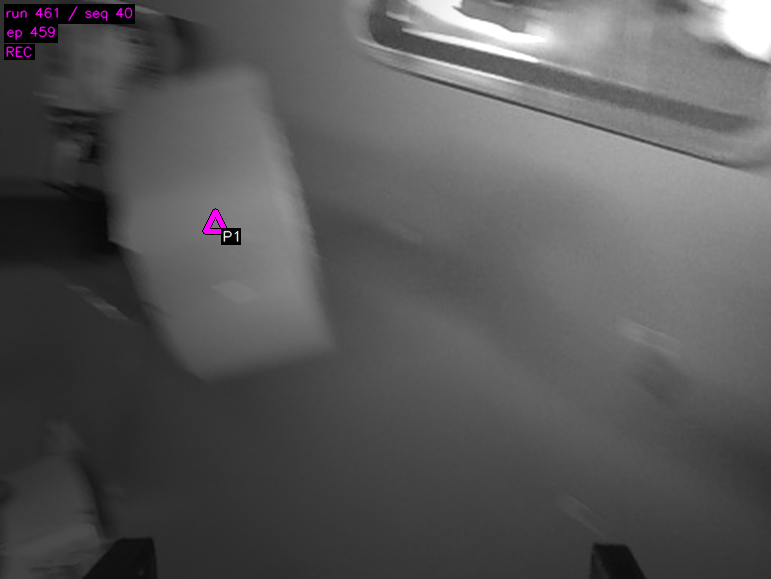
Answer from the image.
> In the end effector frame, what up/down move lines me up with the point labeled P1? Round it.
7 cm up
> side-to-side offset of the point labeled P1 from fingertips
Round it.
6 cm left
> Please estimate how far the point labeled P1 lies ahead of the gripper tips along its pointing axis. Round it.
9 cm
